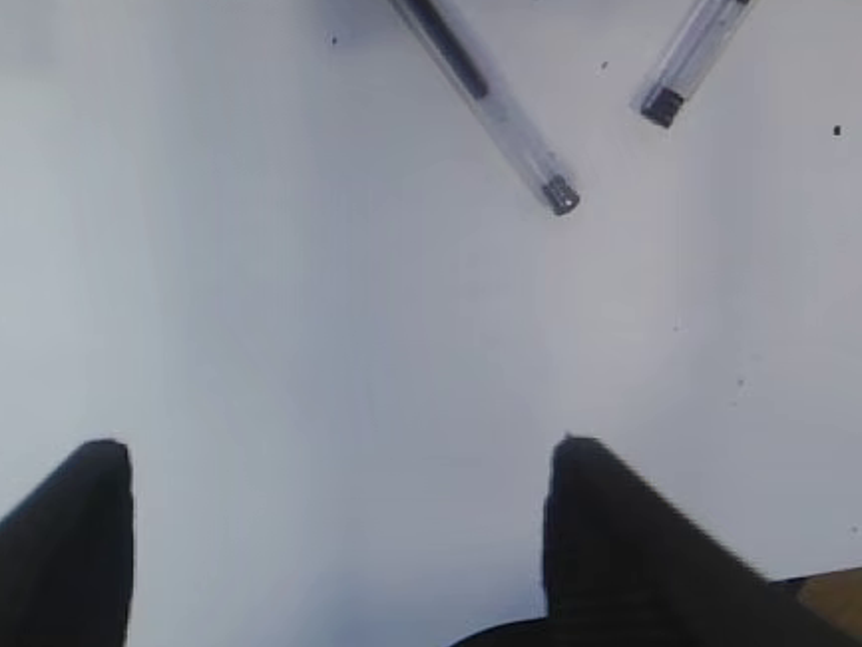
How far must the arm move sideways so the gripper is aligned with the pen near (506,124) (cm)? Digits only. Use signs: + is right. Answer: +4.5
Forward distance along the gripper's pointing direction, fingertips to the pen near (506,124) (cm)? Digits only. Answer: 15.3
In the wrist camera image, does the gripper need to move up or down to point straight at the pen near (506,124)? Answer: up
